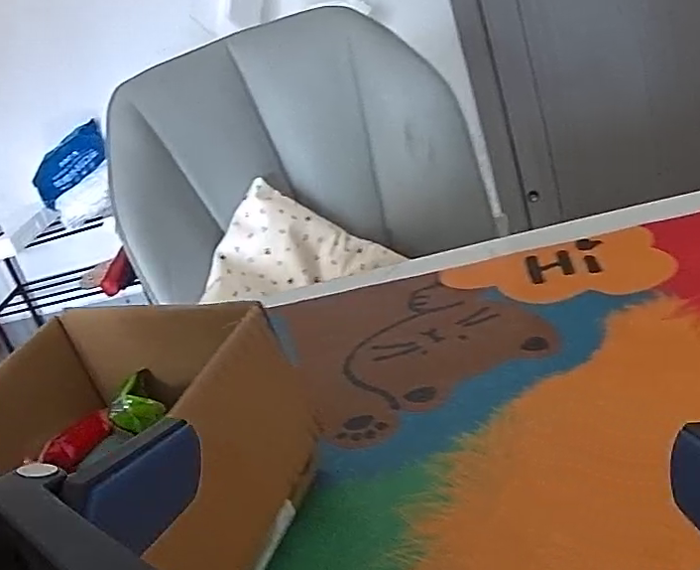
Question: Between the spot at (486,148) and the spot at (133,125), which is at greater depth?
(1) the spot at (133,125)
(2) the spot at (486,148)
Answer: (2)

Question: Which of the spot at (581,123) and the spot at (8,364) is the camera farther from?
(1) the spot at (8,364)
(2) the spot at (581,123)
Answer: (2)

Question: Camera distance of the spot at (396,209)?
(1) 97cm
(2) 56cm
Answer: (1)

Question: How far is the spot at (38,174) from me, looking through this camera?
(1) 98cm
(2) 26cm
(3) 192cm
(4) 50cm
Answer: (3)

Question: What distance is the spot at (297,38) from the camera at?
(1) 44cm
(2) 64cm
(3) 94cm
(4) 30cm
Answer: (3)

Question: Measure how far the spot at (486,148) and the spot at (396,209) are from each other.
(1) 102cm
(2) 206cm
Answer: (1)

